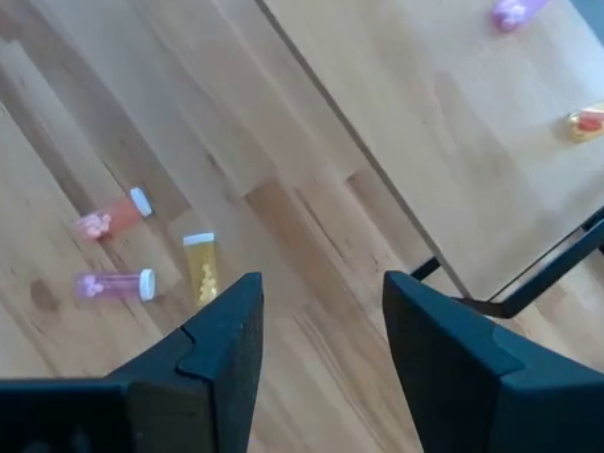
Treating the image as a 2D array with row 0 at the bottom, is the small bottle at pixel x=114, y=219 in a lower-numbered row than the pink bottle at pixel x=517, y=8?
yes

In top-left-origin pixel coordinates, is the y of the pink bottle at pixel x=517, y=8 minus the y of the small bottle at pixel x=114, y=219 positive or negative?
negative

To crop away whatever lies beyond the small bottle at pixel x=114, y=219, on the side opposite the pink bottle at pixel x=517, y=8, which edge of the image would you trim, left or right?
left

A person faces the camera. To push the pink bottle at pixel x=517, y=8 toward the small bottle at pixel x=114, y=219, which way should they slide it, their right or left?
right

